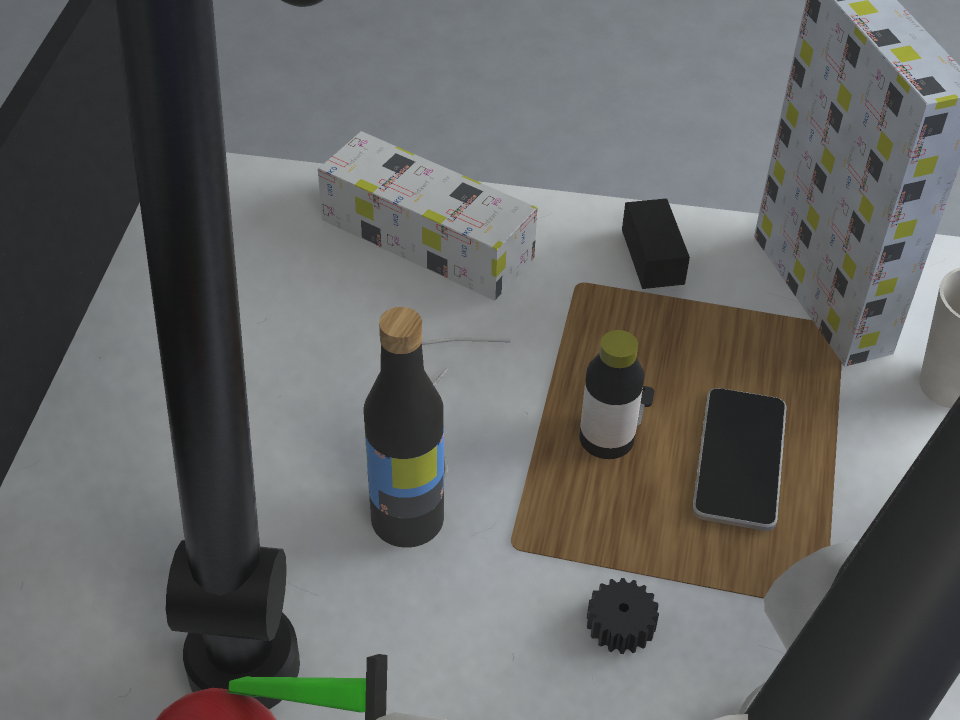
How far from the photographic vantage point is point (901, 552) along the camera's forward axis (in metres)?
0.59

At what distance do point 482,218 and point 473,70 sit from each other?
136.1cm

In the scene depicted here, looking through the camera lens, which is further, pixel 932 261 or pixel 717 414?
pixel 932 261

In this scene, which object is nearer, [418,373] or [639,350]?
[418,373]

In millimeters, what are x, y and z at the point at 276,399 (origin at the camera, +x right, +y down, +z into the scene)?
(-180, 35, 1223)

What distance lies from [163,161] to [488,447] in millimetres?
525

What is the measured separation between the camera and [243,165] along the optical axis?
1.44 m

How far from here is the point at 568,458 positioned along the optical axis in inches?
46.54

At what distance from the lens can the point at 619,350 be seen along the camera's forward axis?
3.626ft

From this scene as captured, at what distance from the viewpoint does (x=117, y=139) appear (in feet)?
4.32

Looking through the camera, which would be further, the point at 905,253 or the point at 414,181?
the point at 414,181

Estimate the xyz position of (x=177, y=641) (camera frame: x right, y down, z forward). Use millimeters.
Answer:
(-231, 215, 1057)

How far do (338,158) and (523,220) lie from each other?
198 millimetres

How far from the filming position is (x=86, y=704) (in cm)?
102.0

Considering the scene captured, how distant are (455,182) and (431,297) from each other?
0.371 ft

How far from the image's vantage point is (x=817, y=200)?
1237 millimetres

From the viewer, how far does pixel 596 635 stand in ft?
3.48
